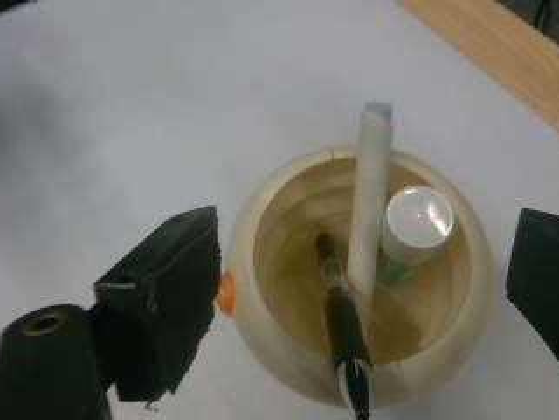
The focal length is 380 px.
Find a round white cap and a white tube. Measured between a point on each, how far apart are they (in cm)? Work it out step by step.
Round white cap: pixel (416, 217), depth ~ 14.1 cm
White tube: pixel (371, 202), depth ~ 14.6 cm
Offset across the image ~ 1.7 cm
Depth offset = 14.6 - 14.1 = 0.5 cm
Straight-line distance = sqrt(offset across the image**2 + depth offset**2) = sqrt(1.7**2 + 0.5**2) = 1.8 cm
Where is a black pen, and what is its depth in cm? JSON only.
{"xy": [341, 322], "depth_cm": 12.5}
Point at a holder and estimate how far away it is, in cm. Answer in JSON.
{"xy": [444, 345], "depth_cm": 12.4}
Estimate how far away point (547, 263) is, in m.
0.079
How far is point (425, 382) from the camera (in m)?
0.124
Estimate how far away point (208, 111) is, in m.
0.283
